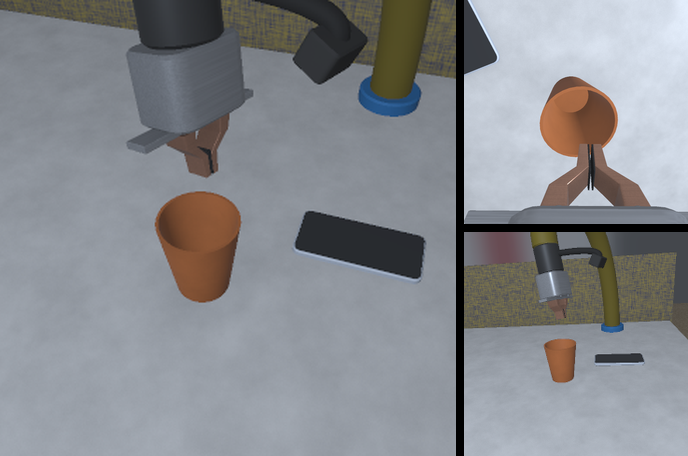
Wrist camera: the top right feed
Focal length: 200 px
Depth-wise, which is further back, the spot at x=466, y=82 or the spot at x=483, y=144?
The spot at x=483, y=144 is the farther one.
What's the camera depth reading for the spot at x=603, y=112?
The spot at x=603, y=112 sits about 0.236 m away.
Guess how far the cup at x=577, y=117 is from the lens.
Looks like 0.280 m.
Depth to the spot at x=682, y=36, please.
The depth is 0.272 m.
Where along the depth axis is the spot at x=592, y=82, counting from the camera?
Looks like 0.283 m.
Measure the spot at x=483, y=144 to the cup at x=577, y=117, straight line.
0.151 m
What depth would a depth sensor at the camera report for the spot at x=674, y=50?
Around 0.278 m.
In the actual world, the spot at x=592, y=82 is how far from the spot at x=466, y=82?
roughly 0.171 m
